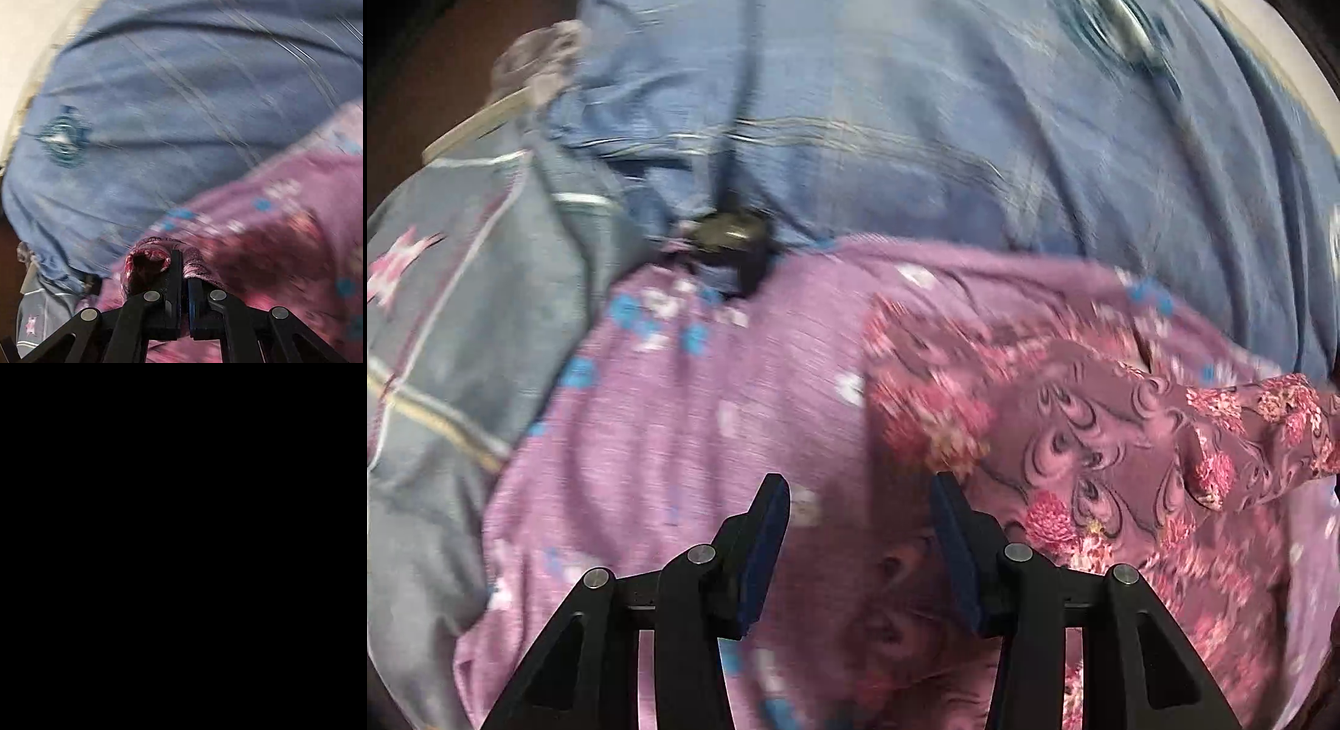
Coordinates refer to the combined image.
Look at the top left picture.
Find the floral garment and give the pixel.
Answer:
[156,257]

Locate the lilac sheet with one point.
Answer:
(357,188)

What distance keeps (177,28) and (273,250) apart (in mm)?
317

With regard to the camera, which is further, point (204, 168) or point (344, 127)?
point (204, 168)

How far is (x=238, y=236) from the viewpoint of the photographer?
263 millimetres

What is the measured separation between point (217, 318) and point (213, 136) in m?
0.258

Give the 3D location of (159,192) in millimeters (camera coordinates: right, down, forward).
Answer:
(-39, 20, 359)

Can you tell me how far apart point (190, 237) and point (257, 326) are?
0.285 m

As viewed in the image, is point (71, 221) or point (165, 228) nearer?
point (165, 228)

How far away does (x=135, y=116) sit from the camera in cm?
30.6

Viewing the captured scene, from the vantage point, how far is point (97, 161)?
1.185 ft

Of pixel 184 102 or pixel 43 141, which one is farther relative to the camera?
pixel 43 141

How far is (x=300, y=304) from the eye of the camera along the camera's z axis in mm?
139

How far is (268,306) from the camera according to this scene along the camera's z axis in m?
0.163

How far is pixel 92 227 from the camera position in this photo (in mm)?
421

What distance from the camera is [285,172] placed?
25.1cm

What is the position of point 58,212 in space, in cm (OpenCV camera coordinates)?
(-30.4, 7.0, 43.2)

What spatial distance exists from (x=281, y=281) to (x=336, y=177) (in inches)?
5.47

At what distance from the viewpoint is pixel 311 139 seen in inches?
9.46
